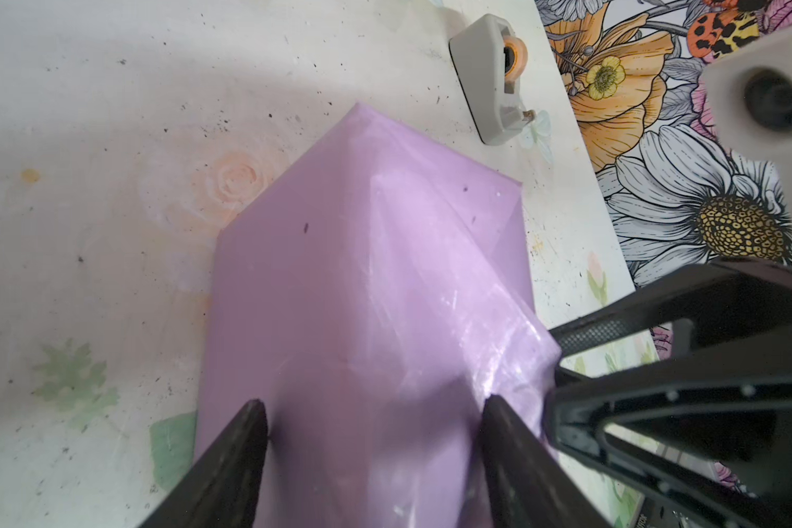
**In a depth map from this camera where larger values mean farther, would the wrapped parcel near (363,270) have a larger value than the grey tape dispenser near (484,75)?**
no

**Would pulling the grey tape dispenser near (484,75) toward the wrapped parcel near (363,270) mean dragging it to the right in the image?**
no

**When the grey tape dispenser near (484,75) is pulled away from the wrapped parcel near (363,270), which side of the grey tape dispenser near (484,75) goes first, right or left?**
right

